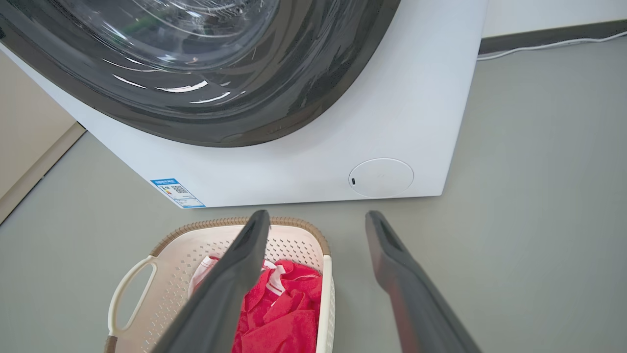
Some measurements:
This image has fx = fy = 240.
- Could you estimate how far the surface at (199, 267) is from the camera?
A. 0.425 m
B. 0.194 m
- A
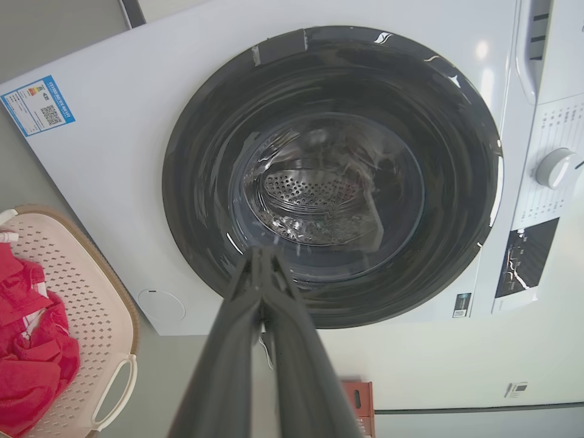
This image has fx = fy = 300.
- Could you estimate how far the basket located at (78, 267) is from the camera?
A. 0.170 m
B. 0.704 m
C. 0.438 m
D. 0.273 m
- C
